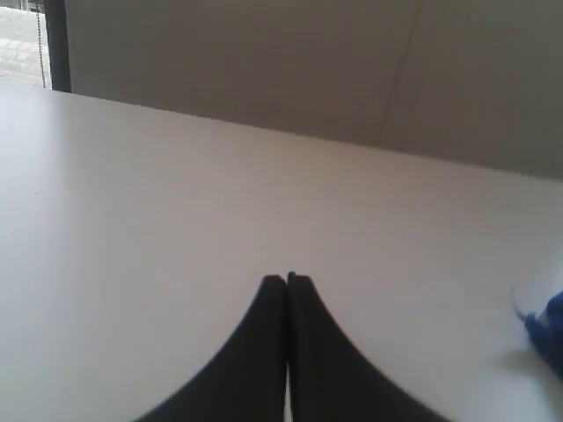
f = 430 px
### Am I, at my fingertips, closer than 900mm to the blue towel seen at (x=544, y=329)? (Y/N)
Y

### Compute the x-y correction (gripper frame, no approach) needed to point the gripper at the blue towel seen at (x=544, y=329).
238mm right, 184mm down

